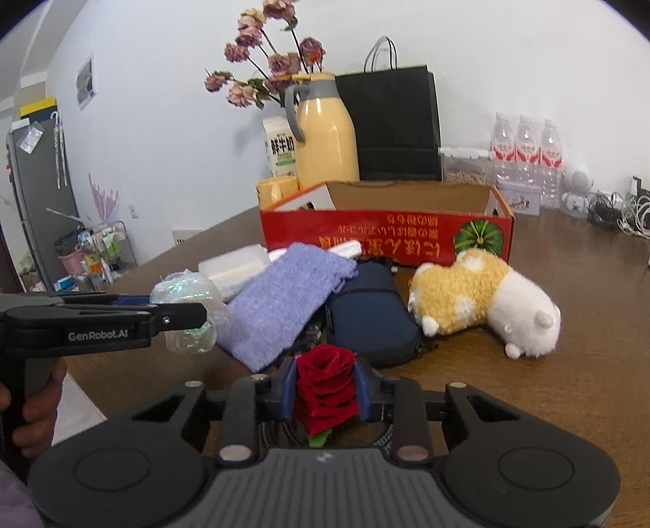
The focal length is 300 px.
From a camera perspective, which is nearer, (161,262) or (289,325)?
(289,325)

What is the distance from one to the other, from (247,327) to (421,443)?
23.6 cm

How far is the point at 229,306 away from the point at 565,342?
0.337m

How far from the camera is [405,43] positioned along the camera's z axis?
22.26 inches

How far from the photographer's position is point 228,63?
800 mm

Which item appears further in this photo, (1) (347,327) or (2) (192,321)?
(1) (347,327)

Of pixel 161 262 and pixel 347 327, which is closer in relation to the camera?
pixel 347 327

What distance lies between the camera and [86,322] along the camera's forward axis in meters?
0.108

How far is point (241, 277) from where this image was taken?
1.075ft

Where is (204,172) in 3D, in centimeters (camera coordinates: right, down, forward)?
(-49.4, -49.0, 109.3)

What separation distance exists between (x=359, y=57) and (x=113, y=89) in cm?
146.9

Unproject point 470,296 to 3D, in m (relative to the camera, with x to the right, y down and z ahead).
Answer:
(0.115, 0.003, 0.222)

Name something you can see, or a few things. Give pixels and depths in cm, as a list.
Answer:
- red fabric rose [327, 386]: 12.8 cm
- navy zip case [372, 309]: 24.6 cm
- pouch [191, 293]: 21.0 cm
- yellow-and-white plush toy [484, 301]: 22.4 cm

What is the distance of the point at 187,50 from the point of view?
0.823m

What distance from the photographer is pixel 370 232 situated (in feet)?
1.167

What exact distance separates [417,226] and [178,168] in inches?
47.94

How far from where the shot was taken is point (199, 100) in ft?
3.050

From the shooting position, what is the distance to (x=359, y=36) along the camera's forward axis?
600 millimetres
